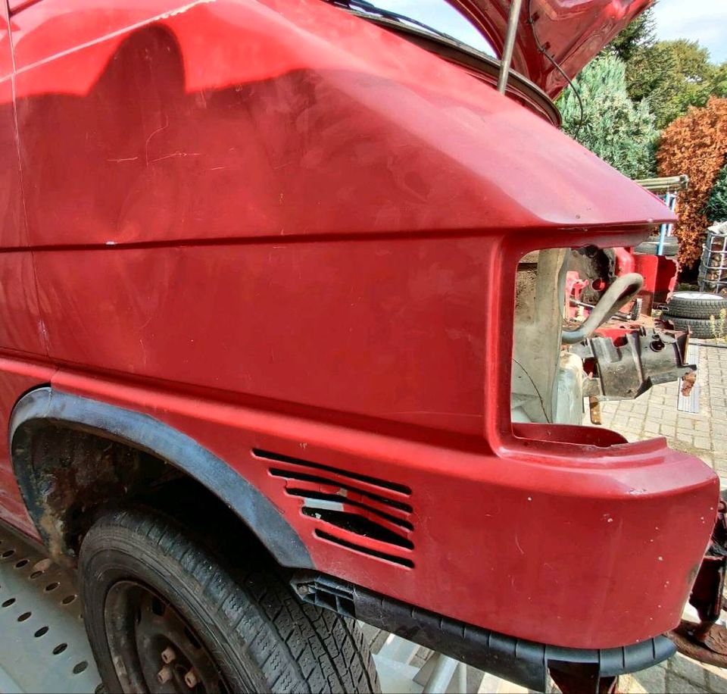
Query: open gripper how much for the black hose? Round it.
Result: Approximately 5cm.
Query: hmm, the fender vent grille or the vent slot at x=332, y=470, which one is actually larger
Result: The fender vent grille, I'd say.
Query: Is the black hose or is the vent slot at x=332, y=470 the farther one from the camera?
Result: That's the black hose.
